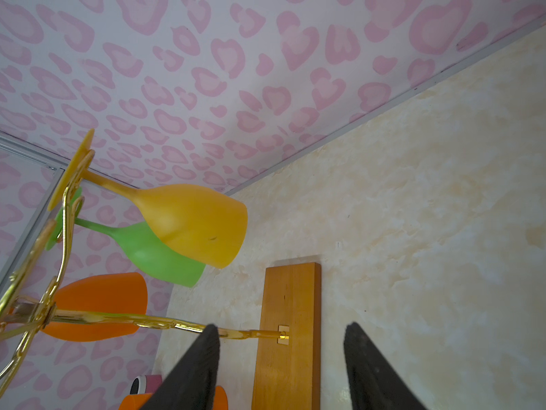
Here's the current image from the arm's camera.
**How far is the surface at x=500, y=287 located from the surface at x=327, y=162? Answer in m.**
About 0.311 m

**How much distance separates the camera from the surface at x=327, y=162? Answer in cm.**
About 46.5 cm

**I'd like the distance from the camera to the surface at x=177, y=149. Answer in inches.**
About 24.7 in

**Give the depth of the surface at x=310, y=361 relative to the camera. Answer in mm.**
About 321 mm

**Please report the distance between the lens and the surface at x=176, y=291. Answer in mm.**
About 760 mm

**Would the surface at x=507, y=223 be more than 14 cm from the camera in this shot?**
Yes

